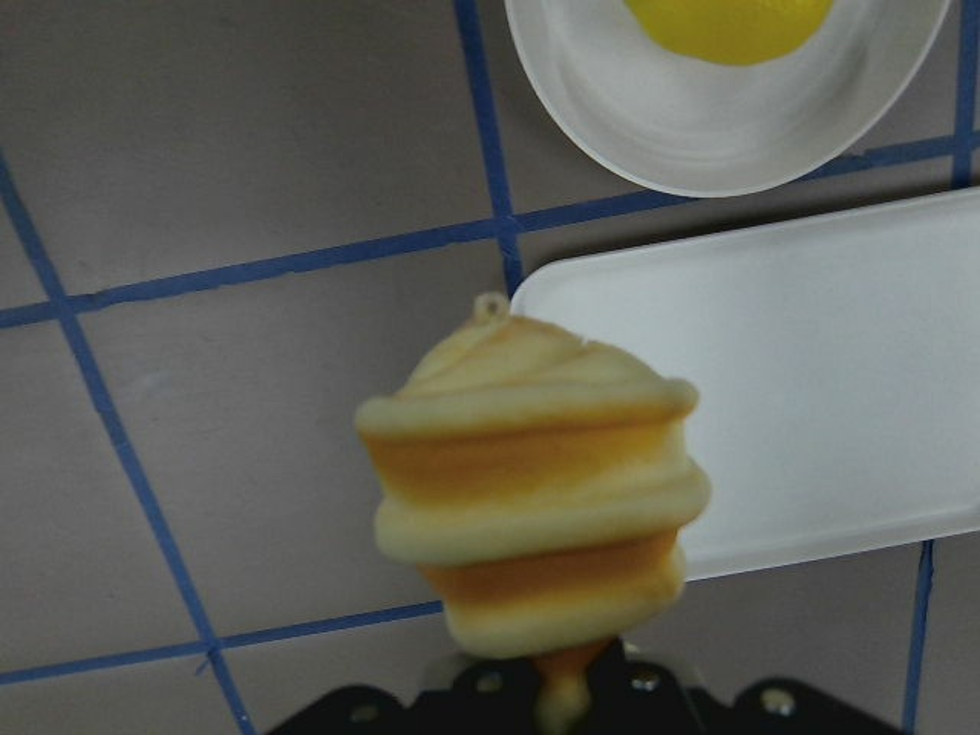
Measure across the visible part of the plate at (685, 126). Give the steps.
Actual span ≈ 16.8 cm
Edges: (541, 98), (895, 98)
Span in the image = 895 - 541 = 354 px
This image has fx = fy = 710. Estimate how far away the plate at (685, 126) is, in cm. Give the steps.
Depth = focal length * actual span / span in the image = 710 * 16.8 / 354 = 33.7 cm
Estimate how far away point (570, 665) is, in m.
0.11
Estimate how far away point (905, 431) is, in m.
0.43
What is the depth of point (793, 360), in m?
0.41
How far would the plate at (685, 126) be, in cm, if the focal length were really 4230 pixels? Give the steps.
Depth = focal length * actual span / span in the image = 4230 * 16.8 / 354 = 200.7 cm
